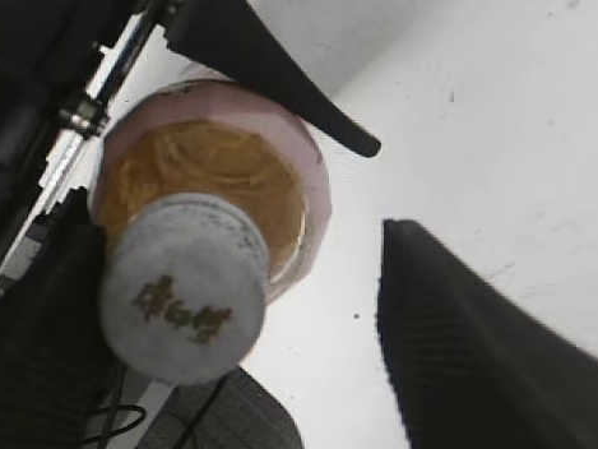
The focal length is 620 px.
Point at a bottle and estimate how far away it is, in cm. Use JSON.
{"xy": [212, 207], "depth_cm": 11.0}
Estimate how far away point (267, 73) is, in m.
0.156
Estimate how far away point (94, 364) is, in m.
0.110
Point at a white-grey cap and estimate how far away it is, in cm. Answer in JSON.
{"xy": [182, 300], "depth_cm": 10.4}
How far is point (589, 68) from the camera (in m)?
0.306
